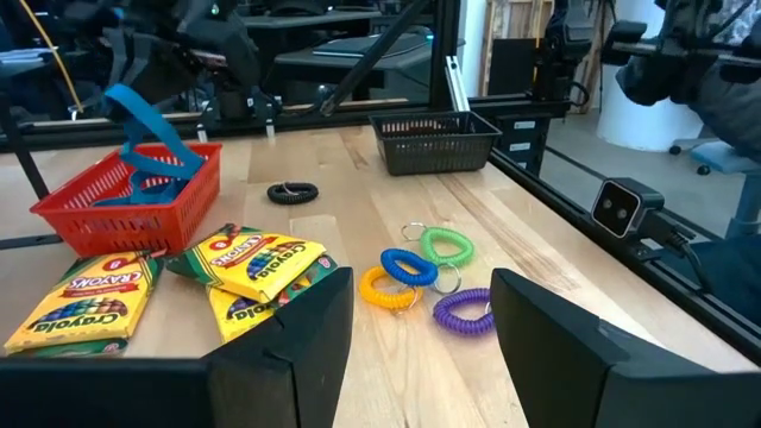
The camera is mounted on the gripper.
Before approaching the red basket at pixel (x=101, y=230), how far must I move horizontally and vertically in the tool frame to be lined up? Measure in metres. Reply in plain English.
It's 0.237 meters left and 0.059 meters down.
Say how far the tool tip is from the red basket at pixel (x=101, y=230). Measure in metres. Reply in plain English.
It's 0.308 meters.
